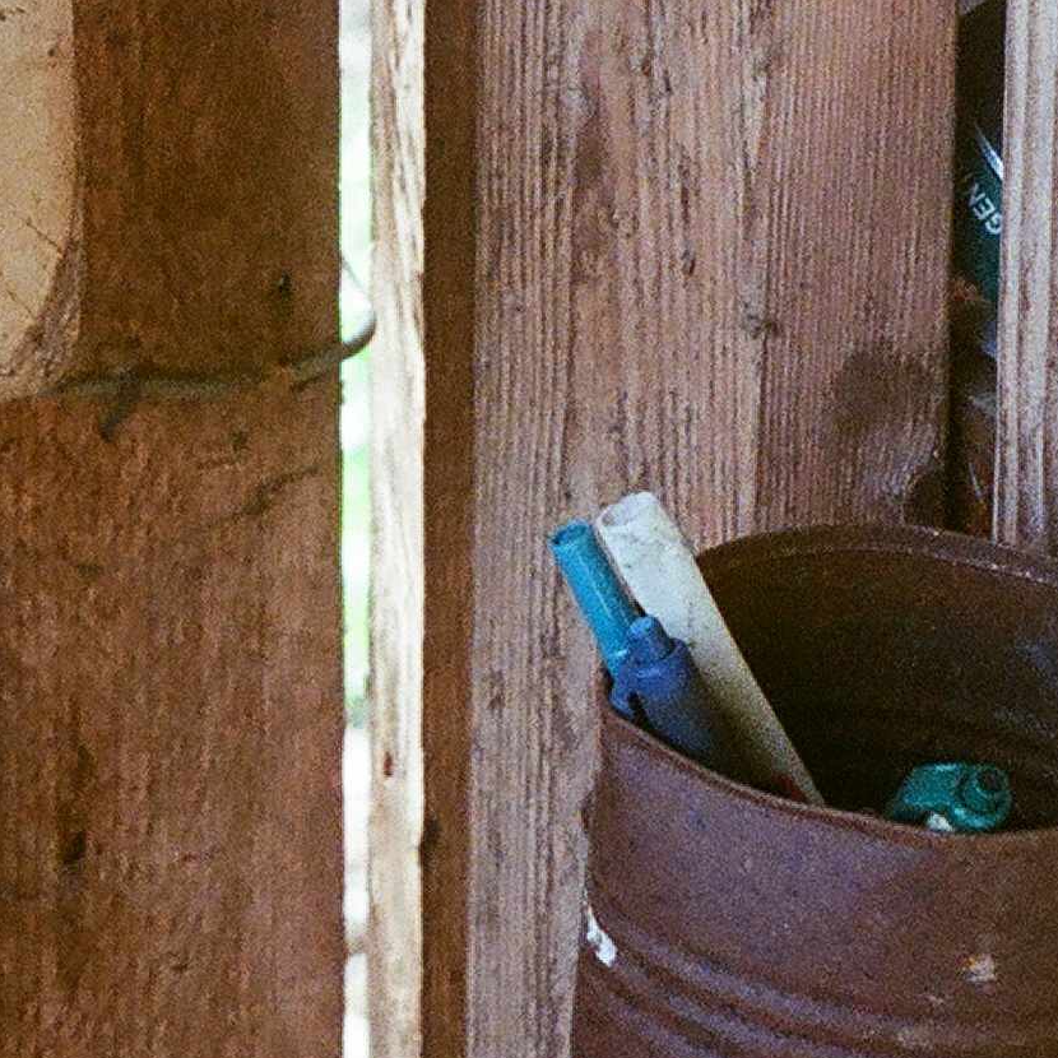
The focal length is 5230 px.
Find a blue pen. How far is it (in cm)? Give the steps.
Location: (637, 655)
Edges: (560, 525), (732, 778)
Size in pixels = √((732 − 560)² + (778 − 525)²) = 306 px
Actual size ≈ 4.1 cm
Depth = focal length × actual size ÷ size in pixels = 5230 × 4.1 ÷ 306 = 70.1 cm
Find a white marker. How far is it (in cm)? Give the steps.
Location: (701, 636)
Edges: (615, 499), (815, 806)
Size in pixels = √((815 − 615)² + (806 − 499)²) = 366 px
Actual size ≈ 4.9 cm
Depth = focal length × actual size ÷ size in pixels = 5230 × 4.9 ÷ 366 = 70.0 cm
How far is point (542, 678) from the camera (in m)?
0.829
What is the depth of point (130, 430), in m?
0.839
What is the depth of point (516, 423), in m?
0.834
